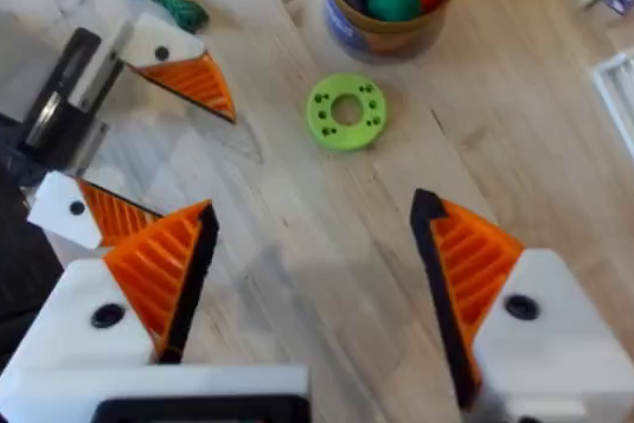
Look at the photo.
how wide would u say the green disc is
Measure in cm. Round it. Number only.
9

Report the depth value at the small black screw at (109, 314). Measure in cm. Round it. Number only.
14

